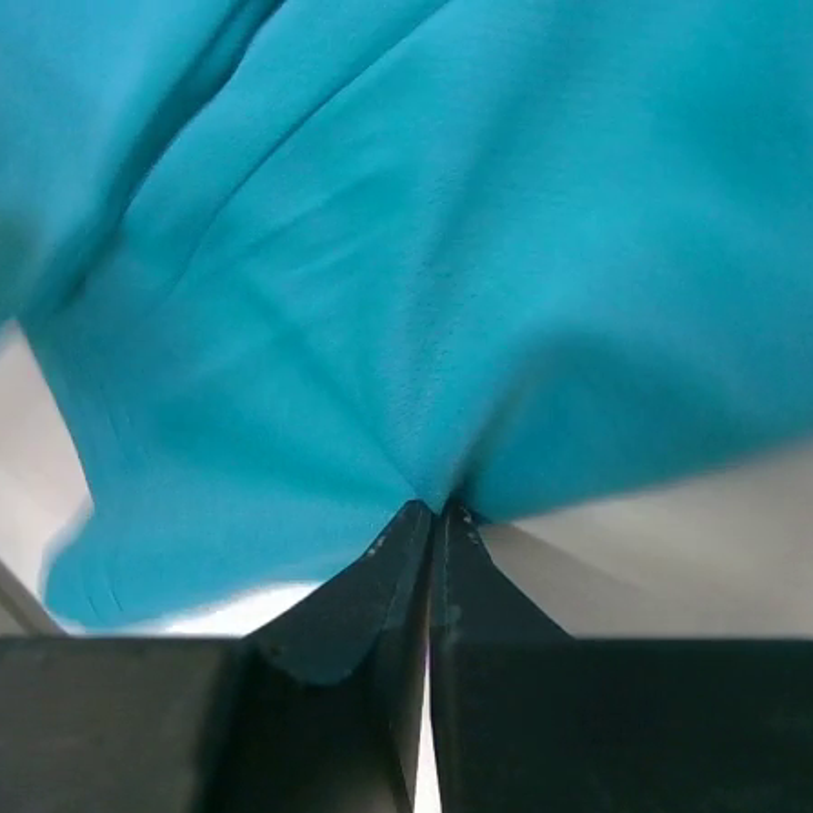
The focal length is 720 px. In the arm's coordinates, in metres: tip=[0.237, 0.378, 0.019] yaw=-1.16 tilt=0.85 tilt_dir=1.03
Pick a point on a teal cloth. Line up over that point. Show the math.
Teal cloth: pixel (519, 219)
Going straight down, the gripper lands at: (439, 524)
Offset right in the picture: about 0.016 m
Offset up in the picture: about 0.062 m
Picture right, in the arm's axes = (cos(yaw), sin(yaw)) = (cos(-1.16), sin(-1.16)) = (0.399, -0.917)
Picture up, in the arm's axes = (-sin(yaw), cos(yaw)) = (0.917, 0.399)
Move = offset right * picture right + offset up * picture up = 0.016 * (0.399, -0.917) + 0.062 * (0.917, 0.399) = (0.063, 0.010) m
Target = tip + move = (0.237, 0.378) + (0.063, 0.010) = (0.300, 0.388) m
Length of the move = sqrt(0.063^2 + 0.010^2) = 0.064 m
Lined up before the move (within 0.02 m)? 0.064 >= 0.02, so no
